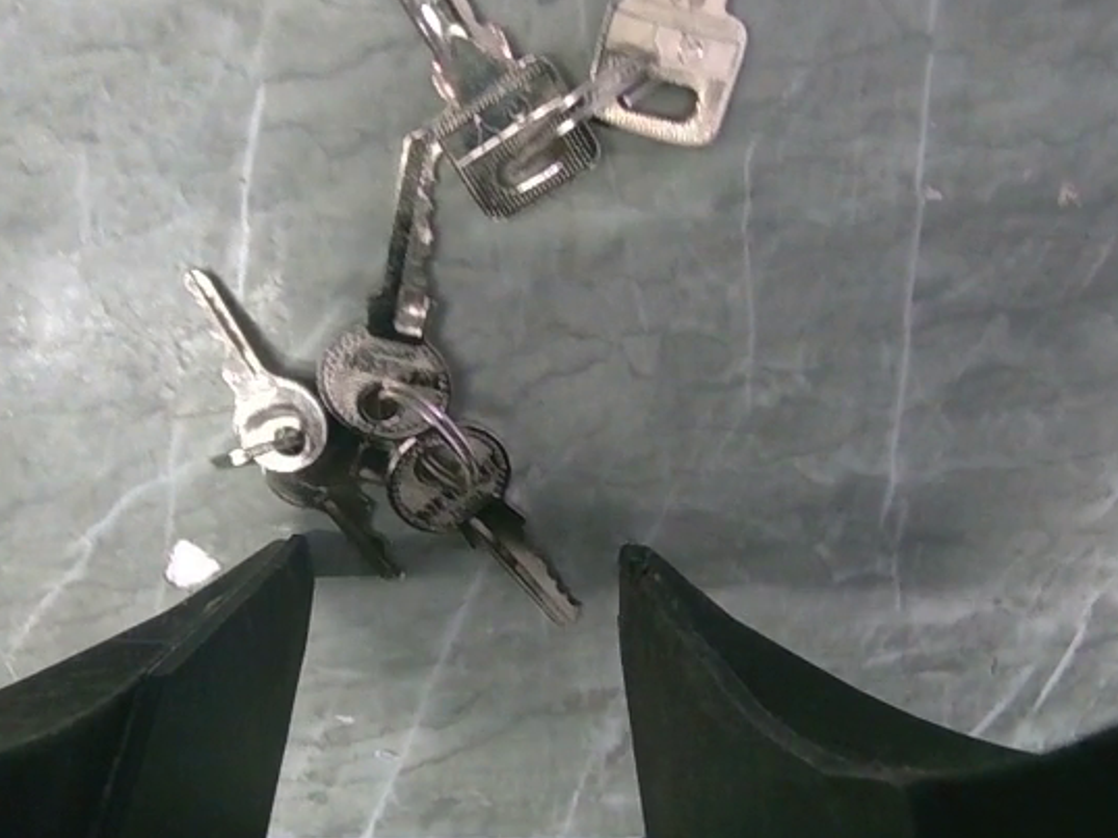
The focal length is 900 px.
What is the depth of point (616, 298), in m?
0.130
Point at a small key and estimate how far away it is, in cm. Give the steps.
Position in the image: (674, 28)
Opposite edges: (605, 22), (743, 59)
Size in pixels = sqrt((743 - 605)^2 + (59 - 22)^2) = 143 px
Actual size: about 1.8 cm
Depth = focal length * actual size / size in pixels = 900 * 1.8 / 143 = 11.3 cm
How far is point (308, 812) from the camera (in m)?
0.185
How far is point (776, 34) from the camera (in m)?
0.112
